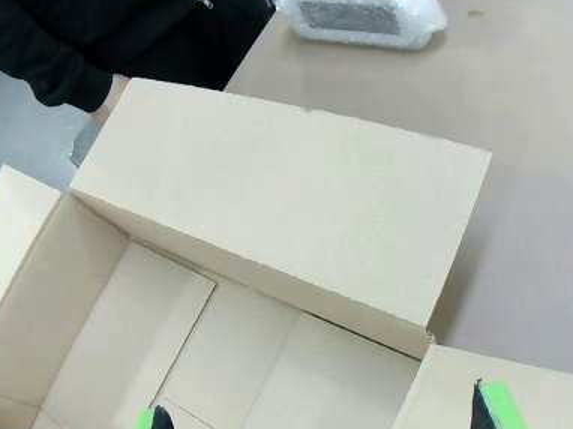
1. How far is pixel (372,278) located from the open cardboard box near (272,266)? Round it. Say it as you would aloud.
Seven centimetres
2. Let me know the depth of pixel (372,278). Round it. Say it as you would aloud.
Thirty-three centimetres
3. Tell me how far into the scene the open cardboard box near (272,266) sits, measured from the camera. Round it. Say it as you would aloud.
Thirty-six centimetres
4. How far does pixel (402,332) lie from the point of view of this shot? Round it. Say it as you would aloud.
Thirty-four centimetres
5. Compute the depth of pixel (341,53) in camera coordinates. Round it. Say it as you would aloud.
Fifty-seven centimetres
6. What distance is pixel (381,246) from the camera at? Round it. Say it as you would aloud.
Thirty-three centimetres
